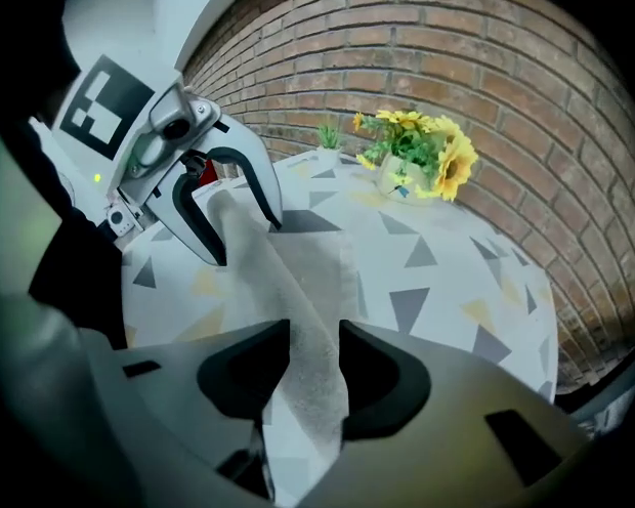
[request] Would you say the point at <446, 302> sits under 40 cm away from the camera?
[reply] yes
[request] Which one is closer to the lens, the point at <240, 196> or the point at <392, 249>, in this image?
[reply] the point at <392, 249>
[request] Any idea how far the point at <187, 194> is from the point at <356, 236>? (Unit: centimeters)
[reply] 20.5 cm
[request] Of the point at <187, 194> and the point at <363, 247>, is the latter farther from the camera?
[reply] yes
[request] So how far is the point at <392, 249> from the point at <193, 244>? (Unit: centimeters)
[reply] 23.4 cm
